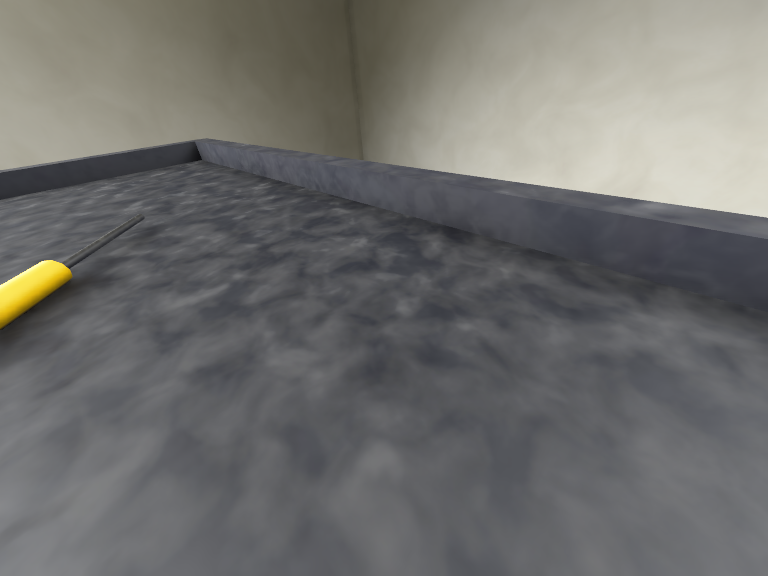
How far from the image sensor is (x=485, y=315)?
0.243m

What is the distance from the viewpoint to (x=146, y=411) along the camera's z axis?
0.189 m

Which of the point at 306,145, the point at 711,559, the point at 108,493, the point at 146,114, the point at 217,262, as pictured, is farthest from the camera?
the point at 306,145

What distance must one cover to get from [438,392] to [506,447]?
0.155ft

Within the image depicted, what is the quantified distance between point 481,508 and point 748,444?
5.72 inches

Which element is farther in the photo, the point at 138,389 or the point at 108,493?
the point at 138,389

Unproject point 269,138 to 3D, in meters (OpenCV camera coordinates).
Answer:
(-1.208, -1.577, 3.049)

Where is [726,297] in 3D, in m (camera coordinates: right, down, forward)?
(0.280, 0.008, 0.236)

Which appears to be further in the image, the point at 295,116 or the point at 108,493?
the point at 295,116

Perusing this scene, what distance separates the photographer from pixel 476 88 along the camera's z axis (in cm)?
265.6

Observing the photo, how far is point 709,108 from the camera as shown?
180.4 cm

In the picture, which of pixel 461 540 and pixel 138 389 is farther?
pixel 138 389

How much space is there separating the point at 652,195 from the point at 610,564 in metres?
2.925

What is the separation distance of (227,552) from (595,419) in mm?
198

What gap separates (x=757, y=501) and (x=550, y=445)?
8.3cm

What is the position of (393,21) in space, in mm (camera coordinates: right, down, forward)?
(95, -2669, 2894)

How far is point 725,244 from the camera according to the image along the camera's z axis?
22.3cm

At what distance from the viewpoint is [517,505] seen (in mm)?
135

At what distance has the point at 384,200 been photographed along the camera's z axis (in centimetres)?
45.6

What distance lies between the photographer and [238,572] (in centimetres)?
12.2

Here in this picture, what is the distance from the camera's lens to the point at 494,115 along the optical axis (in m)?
2.656

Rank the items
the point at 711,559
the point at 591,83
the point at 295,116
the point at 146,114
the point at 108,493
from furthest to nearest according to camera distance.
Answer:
1. the point at 295,116
2. the point at 146,114
3. the point at 591,83
4. the point at 108,493
5. the point at 711,559
